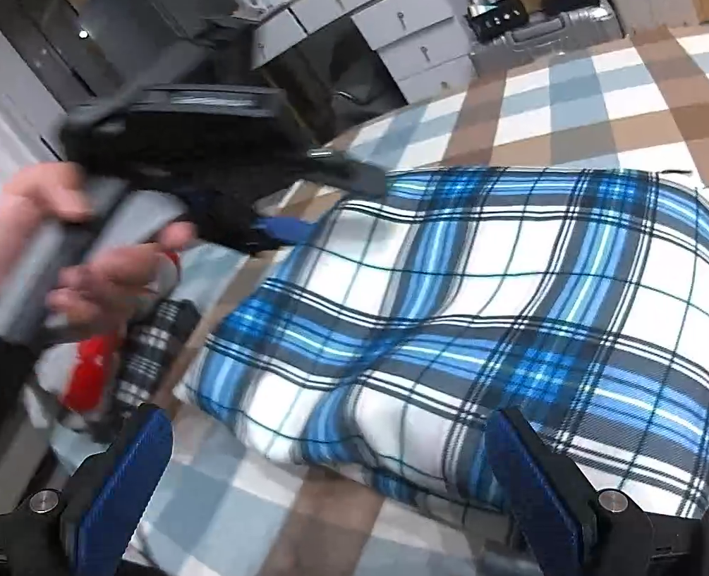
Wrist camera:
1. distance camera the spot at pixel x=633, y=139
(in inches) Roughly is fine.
Its depth is about 13 in.
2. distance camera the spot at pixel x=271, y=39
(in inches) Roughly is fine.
Its depth is about 58 in.
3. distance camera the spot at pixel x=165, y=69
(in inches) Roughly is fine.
Its depth is about 7 in.
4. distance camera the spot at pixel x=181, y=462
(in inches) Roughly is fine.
Its depth is about 14 in.
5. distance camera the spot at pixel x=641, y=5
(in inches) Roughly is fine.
Its depth is about 38 in.
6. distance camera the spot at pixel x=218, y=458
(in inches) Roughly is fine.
Its depth is about 13 in.
